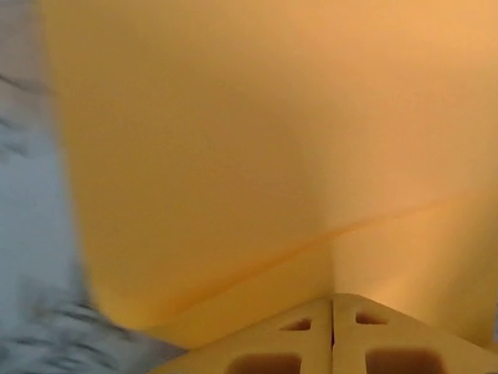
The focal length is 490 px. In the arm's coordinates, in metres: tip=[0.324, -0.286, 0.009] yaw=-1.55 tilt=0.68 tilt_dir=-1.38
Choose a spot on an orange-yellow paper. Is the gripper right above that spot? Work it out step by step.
Orange-yellow paper: pixel (293, 26)
Where the gripper would land: (326, 316)
Gap right in the image ≈ -0.006 m
Gap up in the image ≈ 0.056 m
Image right, in the arm's axes = (cos(yaw), sin(yaw)) = (cos(-1.55), sin(-1.55)) = (0.021, -1.000)
Image up, in the arm's axes = (-sin(yaw), cos(yaw)) = (1.000, 0.021)
Move = gap right · image right + gap up · image up = -0.006 · (0.021, -1.000) + 0.056 · (1.000, 0.021) = (0.056, 0.007) m
Target = tip + move = (0.324, -0.286) + (0.056, 0.007) = (0.380, -0.279) m
Length of the move = √(0.056² + 0.007²) = 0.056 m
Lined up (within 0.02 m)? 0.056 ≥ 0.02, so no
